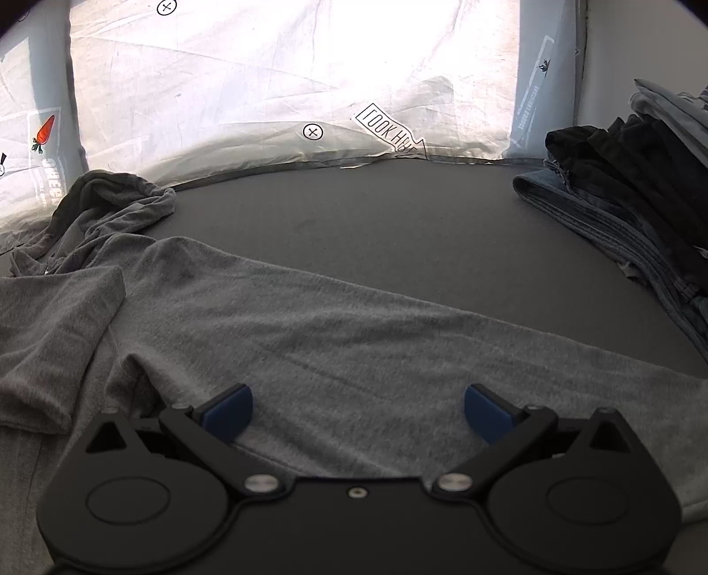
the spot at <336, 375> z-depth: 16 cm
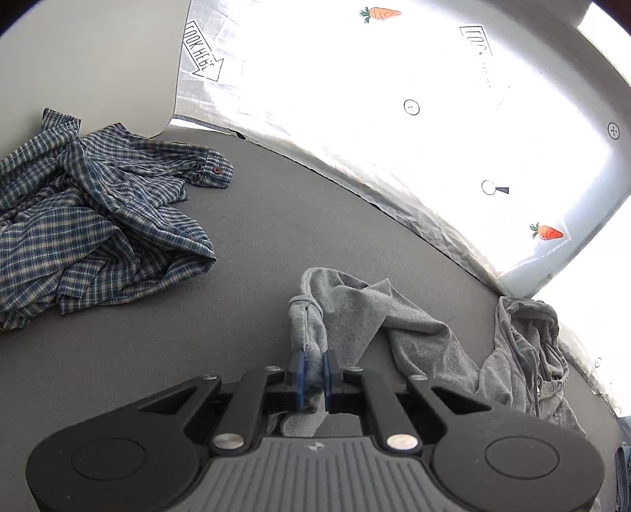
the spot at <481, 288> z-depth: 50 cm
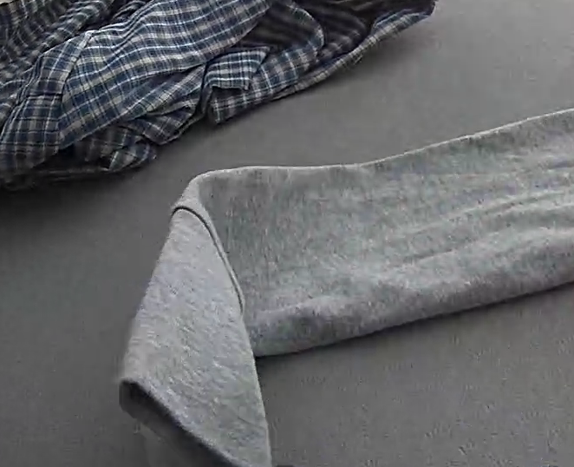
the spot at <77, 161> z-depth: 38 cm
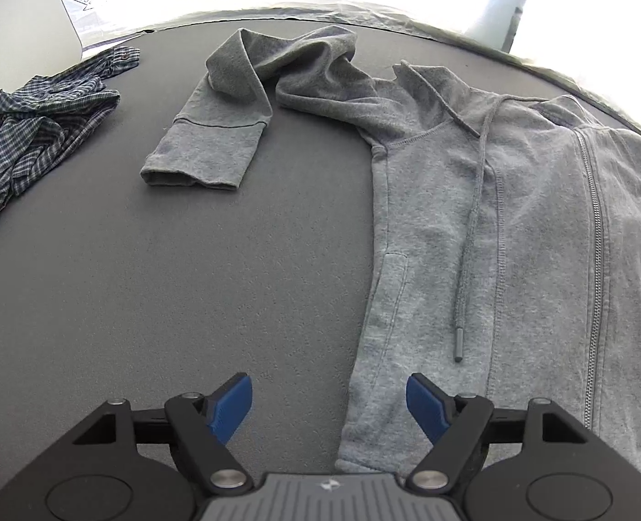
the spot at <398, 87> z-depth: 33 cm
